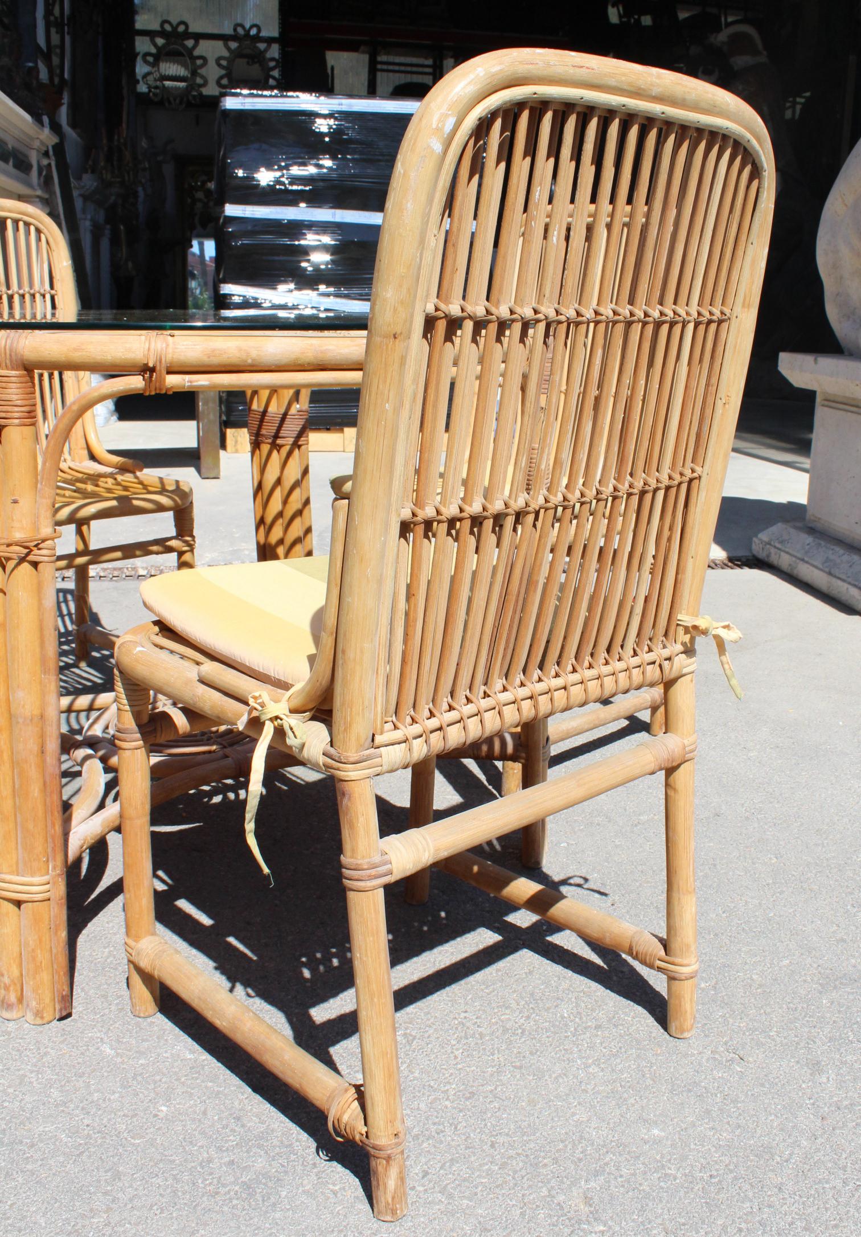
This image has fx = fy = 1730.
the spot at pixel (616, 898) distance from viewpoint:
230 centimeters
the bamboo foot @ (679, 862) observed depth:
199 centimeters
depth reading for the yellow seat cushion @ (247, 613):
189 centimeters
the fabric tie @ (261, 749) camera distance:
166 centimeters
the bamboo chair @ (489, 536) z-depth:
165 centimeters
